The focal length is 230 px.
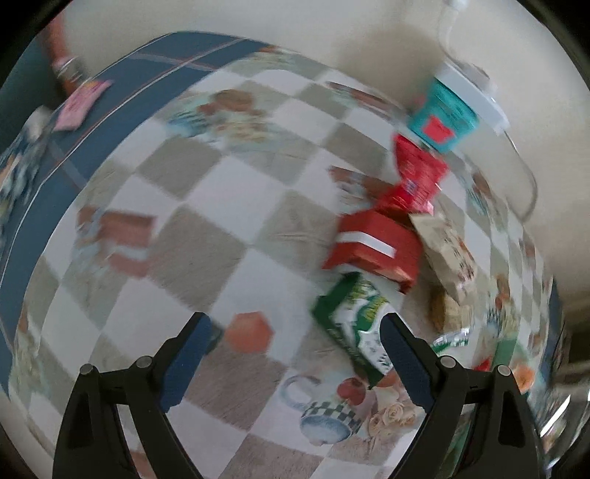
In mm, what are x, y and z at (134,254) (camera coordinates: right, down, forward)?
(-122, 1, 142)

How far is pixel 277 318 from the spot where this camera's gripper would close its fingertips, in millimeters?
27

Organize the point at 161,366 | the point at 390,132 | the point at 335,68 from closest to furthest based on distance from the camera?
the point at 161,366, the point at 390,132, the point at 335,68

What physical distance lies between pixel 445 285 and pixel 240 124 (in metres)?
0.239

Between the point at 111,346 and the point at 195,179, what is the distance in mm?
151

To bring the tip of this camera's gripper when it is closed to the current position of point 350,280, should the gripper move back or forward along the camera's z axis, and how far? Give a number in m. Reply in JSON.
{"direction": "forward", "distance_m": 0.023}

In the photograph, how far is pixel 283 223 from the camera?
0.574 ft

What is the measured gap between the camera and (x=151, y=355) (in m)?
0.125

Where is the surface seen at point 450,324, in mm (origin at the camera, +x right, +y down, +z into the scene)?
(139, 64, 159)

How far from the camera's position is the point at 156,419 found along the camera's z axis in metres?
0.041

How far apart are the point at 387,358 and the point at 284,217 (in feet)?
0.427

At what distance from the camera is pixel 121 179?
15.5 centimetres

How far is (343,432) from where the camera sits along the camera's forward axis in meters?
0.134

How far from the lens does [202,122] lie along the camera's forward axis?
0.621 ft

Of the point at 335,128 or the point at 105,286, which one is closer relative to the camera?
the point at 105,286

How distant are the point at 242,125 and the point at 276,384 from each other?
0.759 feet

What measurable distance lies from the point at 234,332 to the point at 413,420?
18.2cm

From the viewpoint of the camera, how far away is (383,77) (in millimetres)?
258

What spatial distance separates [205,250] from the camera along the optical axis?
0.156 m

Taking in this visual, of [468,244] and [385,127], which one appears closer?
[468,244]

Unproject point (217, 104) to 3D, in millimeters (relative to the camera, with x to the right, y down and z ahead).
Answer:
(-85, -165, 201)

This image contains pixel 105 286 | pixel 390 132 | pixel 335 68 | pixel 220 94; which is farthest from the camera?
pixel 335 68

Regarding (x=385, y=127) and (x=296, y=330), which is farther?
(x=385, y=127)

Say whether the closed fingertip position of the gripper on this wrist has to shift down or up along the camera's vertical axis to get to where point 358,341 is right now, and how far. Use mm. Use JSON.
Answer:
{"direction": "down", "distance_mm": 22}

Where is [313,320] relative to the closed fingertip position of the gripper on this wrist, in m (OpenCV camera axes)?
(0.014, 0.014, 0.027)

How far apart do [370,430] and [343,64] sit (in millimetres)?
475

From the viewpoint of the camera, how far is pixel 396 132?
250 millimetres
